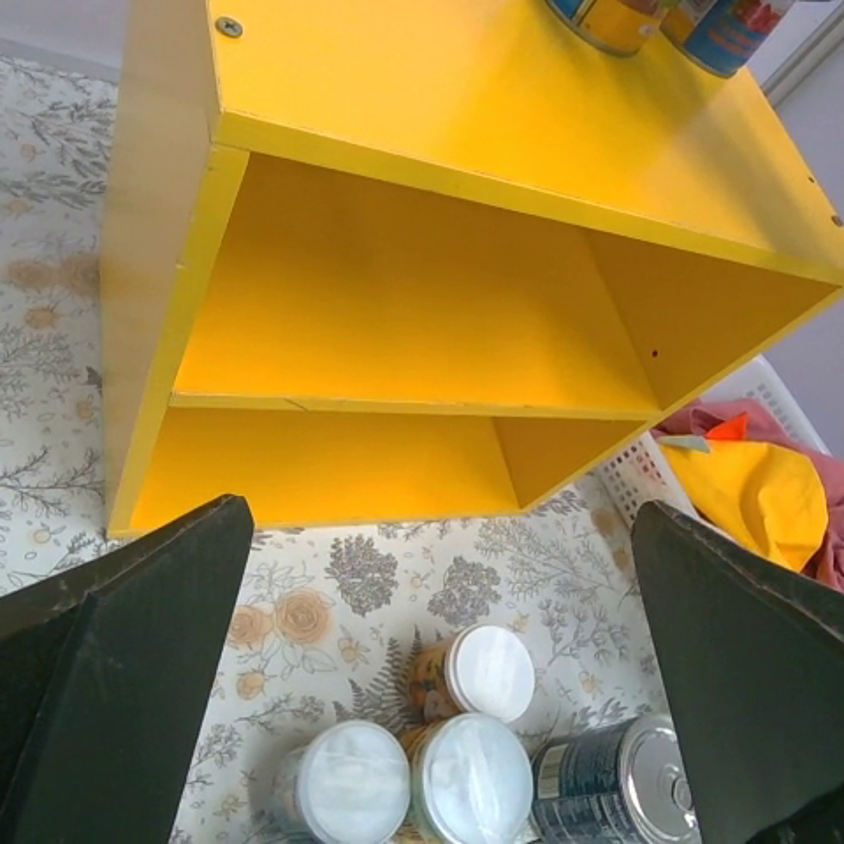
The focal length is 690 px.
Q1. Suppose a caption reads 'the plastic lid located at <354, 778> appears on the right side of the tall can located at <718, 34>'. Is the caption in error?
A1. yes

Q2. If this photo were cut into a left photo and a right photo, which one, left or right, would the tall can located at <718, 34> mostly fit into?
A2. right

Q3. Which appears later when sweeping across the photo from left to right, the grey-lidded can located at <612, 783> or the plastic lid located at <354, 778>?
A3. the grey-lidded can

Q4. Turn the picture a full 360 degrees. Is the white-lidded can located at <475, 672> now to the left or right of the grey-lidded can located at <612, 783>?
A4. left

